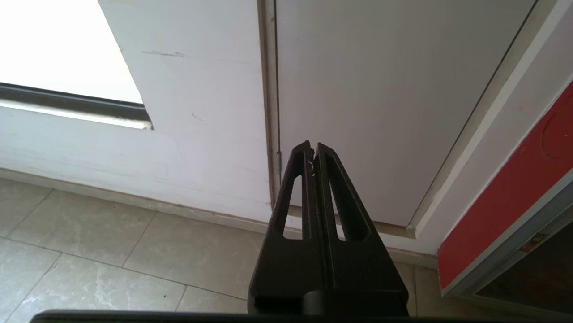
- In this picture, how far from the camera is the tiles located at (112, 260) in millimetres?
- about 1184 mm
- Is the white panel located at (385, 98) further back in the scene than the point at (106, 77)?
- no
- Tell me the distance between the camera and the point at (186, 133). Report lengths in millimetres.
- about 942 mm
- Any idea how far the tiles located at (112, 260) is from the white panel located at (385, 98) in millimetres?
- about 1196 mm
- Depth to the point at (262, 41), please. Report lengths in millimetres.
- about 678 mm
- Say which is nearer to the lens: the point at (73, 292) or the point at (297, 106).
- the point at (297, 106)
